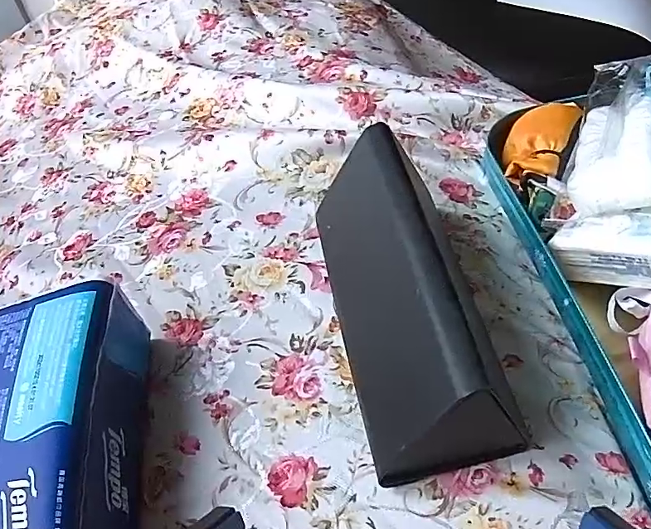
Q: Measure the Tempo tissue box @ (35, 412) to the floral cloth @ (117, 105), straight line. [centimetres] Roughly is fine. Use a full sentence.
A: distance from the Tempo tissue box @ (35, 412) to the floral cloth @ (117, 105) is roughly 34 centimeters
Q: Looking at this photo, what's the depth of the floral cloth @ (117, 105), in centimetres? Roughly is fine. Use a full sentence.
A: From the lens, the floral cloth @ (117, 105) is about 50 centimeters away.
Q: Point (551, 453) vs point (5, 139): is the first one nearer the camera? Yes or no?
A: Yes.
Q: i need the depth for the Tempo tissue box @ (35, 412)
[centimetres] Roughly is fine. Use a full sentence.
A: The depth at the Tempo tissue box @ (35, 412) is 23 centimeters.
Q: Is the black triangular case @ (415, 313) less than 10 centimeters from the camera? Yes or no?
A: No.
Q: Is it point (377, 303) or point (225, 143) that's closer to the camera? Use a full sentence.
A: In this photo, of point (377, 303) and point (225, 143), the one closer to the camera is point (377, 303).
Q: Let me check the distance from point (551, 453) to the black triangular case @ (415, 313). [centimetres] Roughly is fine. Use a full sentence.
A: Point (551, 453) and the black triangular case @ (415, 313) sit about 8 centimeters from each other.
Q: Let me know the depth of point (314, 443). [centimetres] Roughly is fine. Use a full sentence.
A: The camera's distance to point (314, 443) comes out to 25 centimeters.
